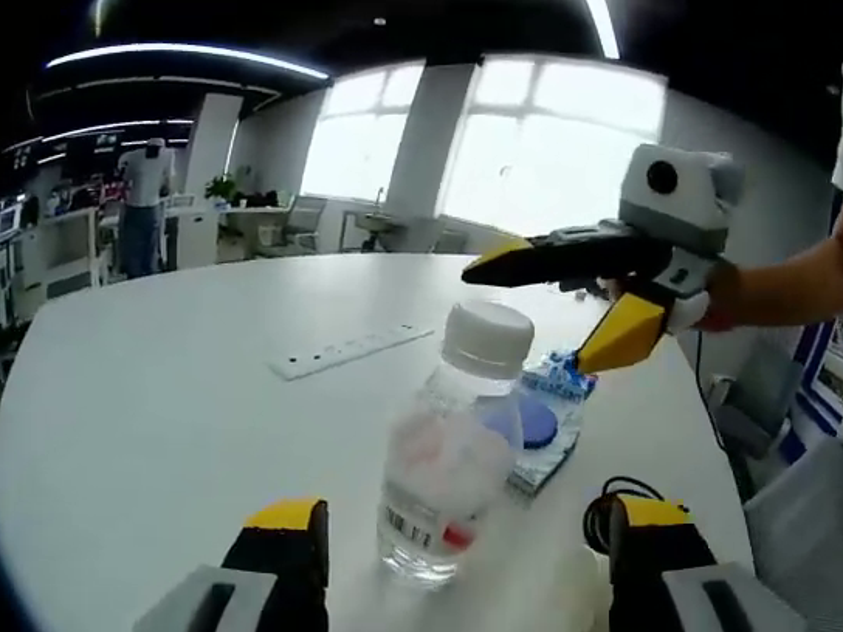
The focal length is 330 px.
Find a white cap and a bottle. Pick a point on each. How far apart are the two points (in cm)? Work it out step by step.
White cap: pixel (488, 338), depth ~ 11.0 cm
Bottle: pixel (454, 443), depth ~ 11.9 cm
Offset in the image plane ~ 4.0 cm
Depth offset = 11.9 - 11.0 = 0.9 cm
Distance = sqrt(offset in the image plane**2 + depth offset**2) = sqrt(4.0**2 + 0.9**2) = 4.1 cm
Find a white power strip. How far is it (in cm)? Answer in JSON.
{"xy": [302, 363], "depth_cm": 36.9}
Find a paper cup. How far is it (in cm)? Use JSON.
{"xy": [578, 601], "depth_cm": 17.7}
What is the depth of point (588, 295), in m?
1.597
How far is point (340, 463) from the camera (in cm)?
25.1
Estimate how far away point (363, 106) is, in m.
2.893
